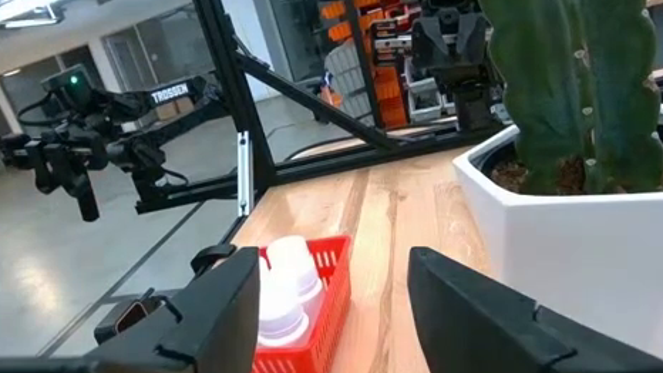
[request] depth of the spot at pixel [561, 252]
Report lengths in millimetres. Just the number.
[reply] 231
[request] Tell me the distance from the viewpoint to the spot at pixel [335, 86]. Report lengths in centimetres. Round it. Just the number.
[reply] 261
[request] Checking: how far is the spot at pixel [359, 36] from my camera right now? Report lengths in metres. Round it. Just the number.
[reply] 2.46
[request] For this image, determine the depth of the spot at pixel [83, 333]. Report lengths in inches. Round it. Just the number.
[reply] 82
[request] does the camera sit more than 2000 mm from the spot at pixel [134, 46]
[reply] yes
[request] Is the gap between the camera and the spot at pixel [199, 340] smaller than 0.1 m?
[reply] yes
